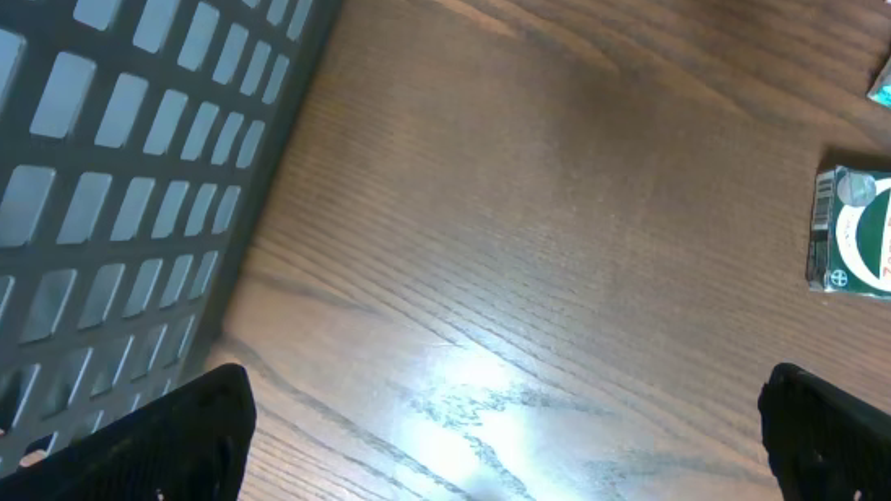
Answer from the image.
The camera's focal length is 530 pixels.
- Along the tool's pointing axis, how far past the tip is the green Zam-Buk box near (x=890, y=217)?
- 158 millimeters in the pointing direction.
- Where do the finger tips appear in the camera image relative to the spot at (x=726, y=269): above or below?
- In the camera image, the finger tips are below the spot at (x=726, y=269).
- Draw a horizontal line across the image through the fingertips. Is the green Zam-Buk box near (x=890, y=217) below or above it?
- The green Zam-Buk box near (x=890, y=217) appears above the fingertips in the image.
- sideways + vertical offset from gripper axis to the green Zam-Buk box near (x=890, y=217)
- Shift 191 millimeters to the right and 44 millimeters down.
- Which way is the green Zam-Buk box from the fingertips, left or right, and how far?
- 191 millimeters to the right, roughly.
